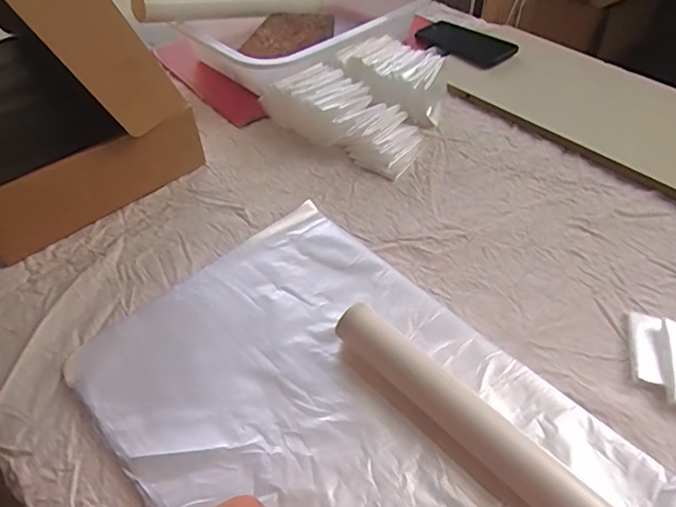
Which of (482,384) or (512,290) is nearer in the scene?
(482,384)

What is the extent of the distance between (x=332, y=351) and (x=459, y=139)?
15.01 inches

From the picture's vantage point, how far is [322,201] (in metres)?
0.614

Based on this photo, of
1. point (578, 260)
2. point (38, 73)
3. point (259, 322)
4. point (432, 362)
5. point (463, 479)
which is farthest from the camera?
point (38, 73)

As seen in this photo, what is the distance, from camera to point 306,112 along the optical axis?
670mm

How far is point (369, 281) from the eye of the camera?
529 mm

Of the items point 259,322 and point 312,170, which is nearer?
point 259,322

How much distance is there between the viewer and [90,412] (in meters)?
0.431

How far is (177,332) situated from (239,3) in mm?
583

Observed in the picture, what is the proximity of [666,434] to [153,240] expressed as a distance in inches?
20.85

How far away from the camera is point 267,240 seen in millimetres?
553

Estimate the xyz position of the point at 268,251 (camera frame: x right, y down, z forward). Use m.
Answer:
(-0.074, -0.002, 0.547)

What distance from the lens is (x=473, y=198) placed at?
24.50 inches

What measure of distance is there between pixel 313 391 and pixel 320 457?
0.057 m

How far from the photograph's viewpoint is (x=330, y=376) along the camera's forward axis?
45.1cm

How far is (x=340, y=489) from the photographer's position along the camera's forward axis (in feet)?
1.274

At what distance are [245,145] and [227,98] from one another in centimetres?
10.7

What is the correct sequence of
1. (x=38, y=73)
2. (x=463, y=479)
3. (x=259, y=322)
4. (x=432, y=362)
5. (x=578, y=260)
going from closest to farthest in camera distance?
(x=463, y=479) → (x=432, y=362) → (x=259, y=322) → (x=578, y=260) → (x=38, y=73)

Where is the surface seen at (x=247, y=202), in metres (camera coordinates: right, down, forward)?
(-0.109, -0.062, 0.618)

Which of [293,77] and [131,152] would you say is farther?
[293,77]

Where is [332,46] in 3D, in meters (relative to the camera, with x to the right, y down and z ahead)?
(-0.008, -0.294, 0.730)

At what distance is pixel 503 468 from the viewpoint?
0.390 metres

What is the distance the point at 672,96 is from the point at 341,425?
28.32 inches
